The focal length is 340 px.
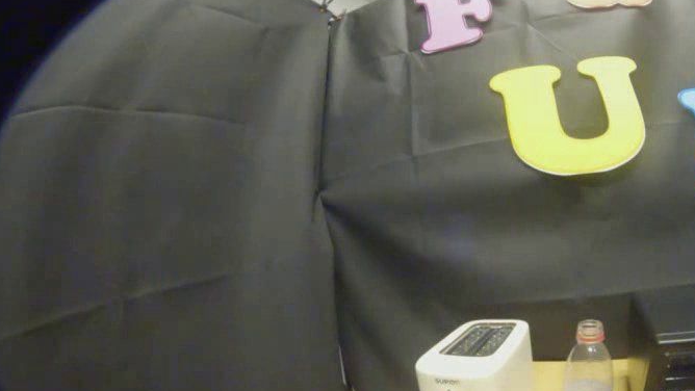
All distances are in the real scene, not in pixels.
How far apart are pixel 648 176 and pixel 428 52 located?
72.8cm

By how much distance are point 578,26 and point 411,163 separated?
2.136ft

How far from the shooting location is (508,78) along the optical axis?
73.1 centimetres

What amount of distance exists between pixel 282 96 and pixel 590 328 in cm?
94.6

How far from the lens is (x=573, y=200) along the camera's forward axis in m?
0.59

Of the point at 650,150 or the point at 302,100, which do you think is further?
the point at 302,100

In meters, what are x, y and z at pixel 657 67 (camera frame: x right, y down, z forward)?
(0.671, -0.433, 0.498)

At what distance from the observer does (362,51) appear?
106.2 centimetres

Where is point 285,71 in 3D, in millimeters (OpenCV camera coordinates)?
(-219, -436, 961)

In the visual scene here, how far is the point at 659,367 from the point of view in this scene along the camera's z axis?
7.91 inches

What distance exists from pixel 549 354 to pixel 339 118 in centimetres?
92.5

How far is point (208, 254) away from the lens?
66.2 cm

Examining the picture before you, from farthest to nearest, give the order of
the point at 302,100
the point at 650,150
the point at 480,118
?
the point at 302,100 → the point at 480,118 → the point at 650,150

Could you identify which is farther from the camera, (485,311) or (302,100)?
(302,100)

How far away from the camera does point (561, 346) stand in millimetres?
556

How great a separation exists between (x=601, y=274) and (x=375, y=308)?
581mm

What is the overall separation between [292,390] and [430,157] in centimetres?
71.7

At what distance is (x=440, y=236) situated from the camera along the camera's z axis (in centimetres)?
75.7

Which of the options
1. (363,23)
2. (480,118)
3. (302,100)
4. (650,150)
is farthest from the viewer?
(363,23)

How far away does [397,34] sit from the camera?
1.00m

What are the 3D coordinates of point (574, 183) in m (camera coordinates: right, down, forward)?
(0.471, -0.052, 0.592)

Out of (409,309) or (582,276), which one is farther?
(409,309)

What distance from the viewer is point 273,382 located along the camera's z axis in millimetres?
634
